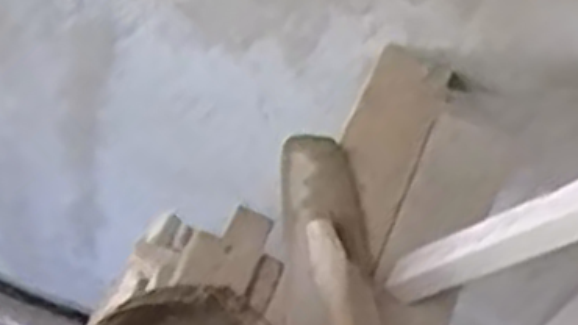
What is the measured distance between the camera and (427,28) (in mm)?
1743

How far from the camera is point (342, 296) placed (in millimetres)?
1520

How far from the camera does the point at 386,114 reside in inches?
68.95

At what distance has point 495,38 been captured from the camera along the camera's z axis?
1.681 meters

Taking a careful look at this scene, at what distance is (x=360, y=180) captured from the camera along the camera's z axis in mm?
1692

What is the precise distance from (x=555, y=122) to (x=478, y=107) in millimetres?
124

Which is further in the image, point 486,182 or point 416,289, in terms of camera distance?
point 486,182

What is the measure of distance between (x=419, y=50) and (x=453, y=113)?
0.176m

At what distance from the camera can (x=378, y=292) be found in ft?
5.087

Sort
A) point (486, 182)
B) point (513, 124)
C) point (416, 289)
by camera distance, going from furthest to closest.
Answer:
point (513, 124) → point (486, 182) → point (416, 289)

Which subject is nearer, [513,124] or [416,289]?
[416,289]

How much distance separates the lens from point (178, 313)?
1.337 m

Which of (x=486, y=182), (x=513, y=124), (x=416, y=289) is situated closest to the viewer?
(x=416, y=289)

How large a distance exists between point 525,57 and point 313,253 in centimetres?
45.5

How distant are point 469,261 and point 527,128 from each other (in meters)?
0.540

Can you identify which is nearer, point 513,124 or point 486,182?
point 486,182

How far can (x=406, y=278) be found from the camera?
1518 millimetres

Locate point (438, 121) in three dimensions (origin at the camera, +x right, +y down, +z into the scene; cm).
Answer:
(23.4, -6.5, 176.5)

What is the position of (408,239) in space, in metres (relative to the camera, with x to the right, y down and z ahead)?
(0.175, 0.114, 1.647)

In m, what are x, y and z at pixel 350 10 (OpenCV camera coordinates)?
(0.098, -0.244, 1.793)

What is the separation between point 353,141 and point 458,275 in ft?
1.200

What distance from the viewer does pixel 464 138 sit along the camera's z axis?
6.099 ft

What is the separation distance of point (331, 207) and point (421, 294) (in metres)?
0.179
